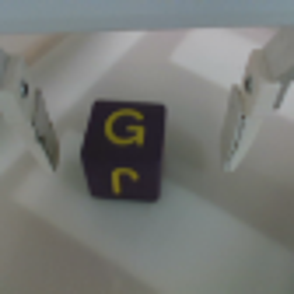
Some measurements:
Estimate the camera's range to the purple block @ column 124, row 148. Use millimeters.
161 mm

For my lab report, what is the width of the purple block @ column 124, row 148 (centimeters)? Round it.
4 cm

